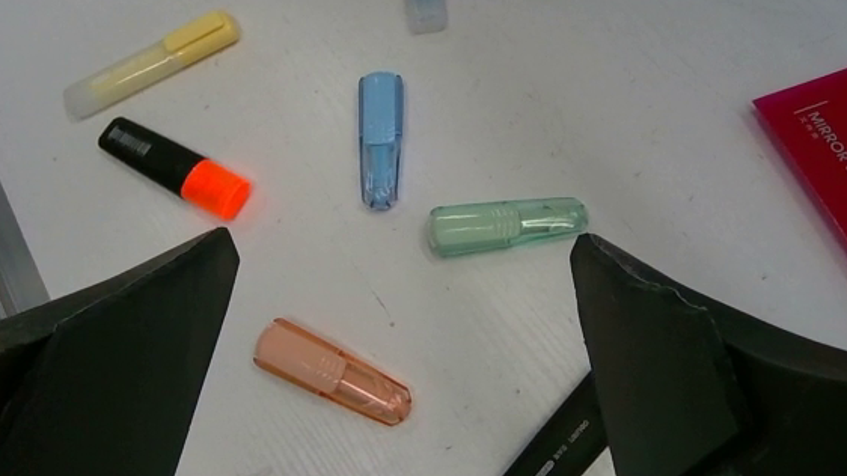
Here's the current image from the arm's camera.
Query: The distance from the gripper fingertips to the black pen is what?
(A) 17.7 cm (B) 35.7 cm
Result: (A)
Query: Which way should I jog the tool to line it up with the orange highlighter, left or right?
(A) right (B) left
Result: (B)
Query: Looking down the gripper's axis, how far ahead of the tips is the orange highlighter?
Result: 3.0 cm
